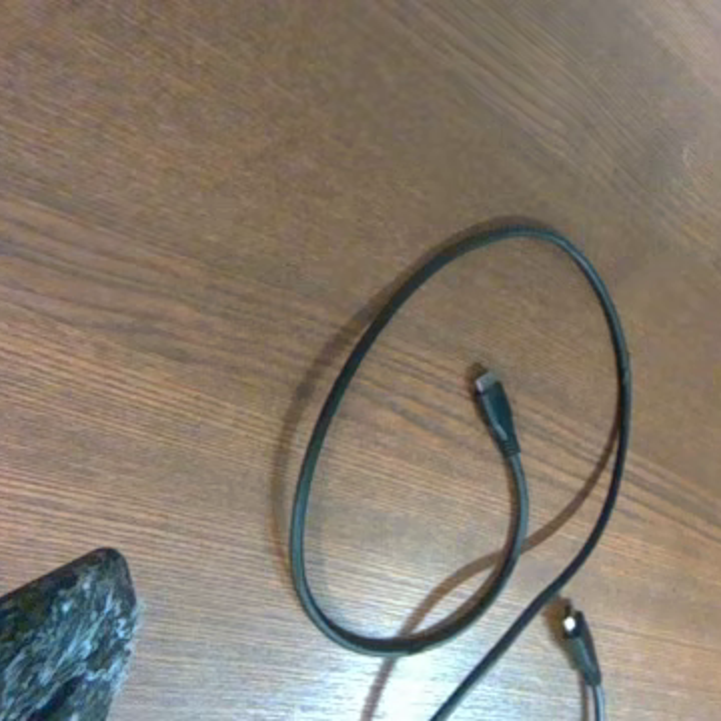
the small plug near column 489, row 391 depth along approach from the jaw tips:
212mm
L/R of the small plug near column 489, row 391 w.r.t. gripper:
right
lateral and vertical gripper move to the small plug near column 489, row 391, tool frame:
16mm right and 83mm down
